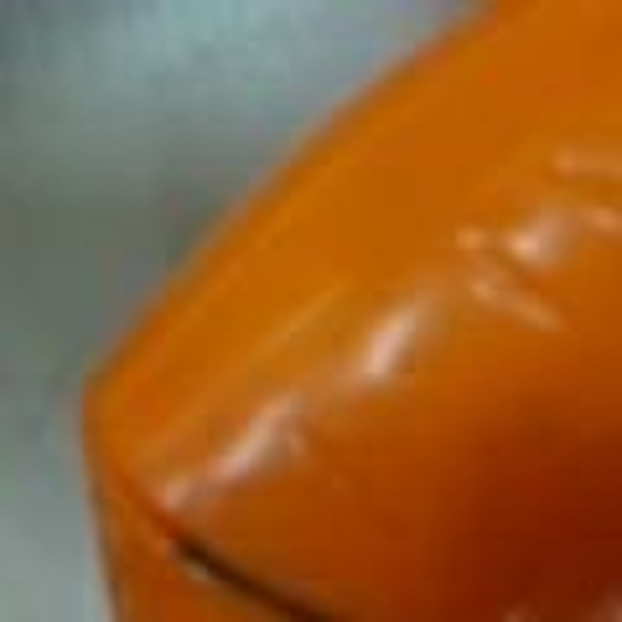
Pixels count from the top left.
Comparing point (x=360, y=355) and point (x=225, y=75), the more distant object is point (x=225, y=75).
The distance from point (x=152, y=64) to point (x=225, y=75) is 0.6 cm.
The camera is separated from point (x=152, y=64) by 6.4 cm.
